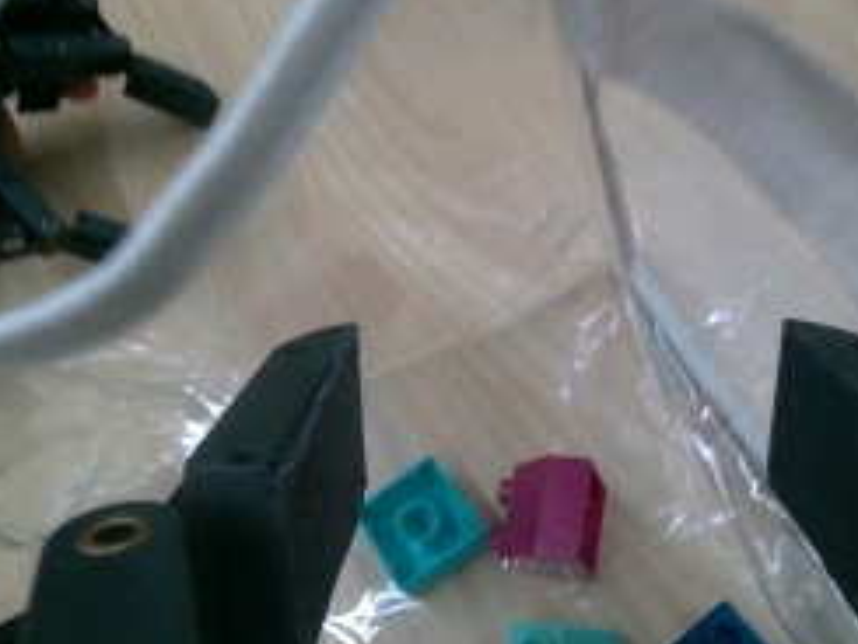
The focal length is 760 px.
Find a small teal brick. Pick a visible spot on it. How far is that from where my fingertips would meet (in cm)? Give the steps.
Where the fingertips would meet: pixel (562, 367), depth: about 11.2 cm
Small teal brick: pixel (418, 523), depth: about 24.5 cm
Ahead = object depth - fingertip depth = 24.5 - 11.2 = 13.3 cm
Right of the fingertips: about -3.6 cm
Down from the fingertips: about 5.8 cm
Total distance = sqrt(ahead^2 + right^2 + down^2) = sqrt(13.3^2 + (-3.6)^2 + 5.8^2) = 14.9 cm
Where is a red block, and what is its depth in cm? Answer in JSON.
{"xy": [551, 495], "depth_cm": 23.0}
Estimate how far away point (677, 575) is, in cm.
24.4
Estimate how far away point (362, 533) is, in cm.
26.4
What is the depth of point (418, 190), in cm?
33.0
